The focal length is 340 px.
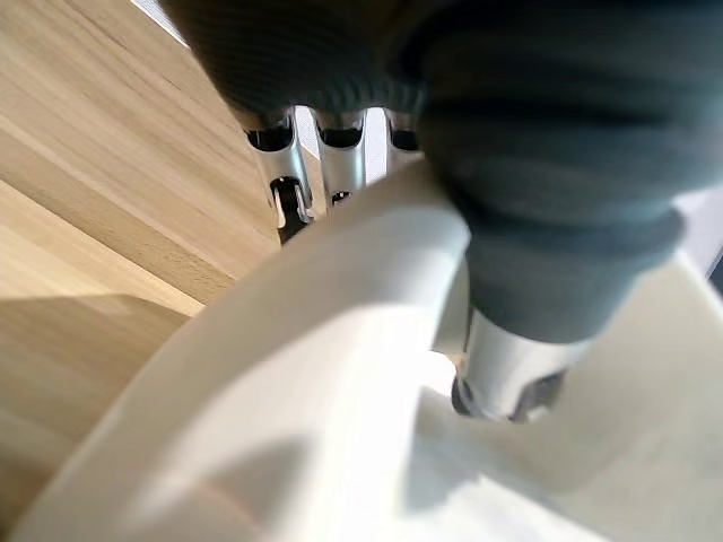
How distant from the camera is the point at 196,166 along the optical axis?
13.3 cm

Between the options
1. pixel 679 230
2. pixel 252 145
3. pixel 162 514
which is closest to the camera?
pixel 679 230

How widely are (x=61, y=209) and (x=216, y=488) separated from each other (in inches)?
4.06

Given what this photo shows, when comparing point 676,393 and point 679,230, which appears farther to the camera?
point 676,393

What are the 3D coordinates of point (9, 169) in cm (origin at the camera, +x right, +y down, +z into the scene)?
(-11.5, -3.4, 10.5)

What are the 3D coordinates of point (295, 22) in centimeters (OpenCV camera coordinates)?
(-1.3, -4.3, 5.8)

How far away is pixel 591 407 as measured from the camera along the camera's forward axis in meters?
0.14

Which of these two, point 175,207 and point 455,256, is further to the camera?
point 175,207

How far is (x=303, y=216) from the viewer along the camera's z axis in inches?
4.65

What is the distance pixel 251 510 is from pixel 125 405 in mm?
73

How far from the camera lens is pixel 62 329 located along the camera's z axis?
10.0 cm

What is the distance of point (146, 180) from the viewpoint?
12.5cm

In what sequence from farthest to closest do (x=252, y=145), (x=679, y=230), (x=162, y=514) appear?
(x=252, y=145) → (x=162, y=514) → (x=679, y=230)

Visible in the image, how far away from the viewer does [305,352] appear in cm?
7.0

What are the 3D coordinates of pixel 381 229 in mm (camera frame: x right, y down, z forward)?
(2, -10, 71)

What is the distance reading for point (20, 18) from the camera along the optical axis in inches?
4.36

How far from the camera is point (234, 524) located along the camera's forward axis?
0.238ft

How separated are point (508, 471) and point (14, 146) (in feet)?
0.69

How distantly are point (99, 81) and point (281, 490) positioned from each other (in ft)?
0.48

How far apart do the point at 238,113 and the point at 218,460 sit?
0.09 metres

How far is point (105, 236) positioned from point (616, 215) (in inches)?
5.67

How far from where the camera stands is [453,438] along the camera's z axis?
4.84 inches

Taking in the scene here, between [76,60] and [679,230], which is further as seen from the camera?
[76,60]
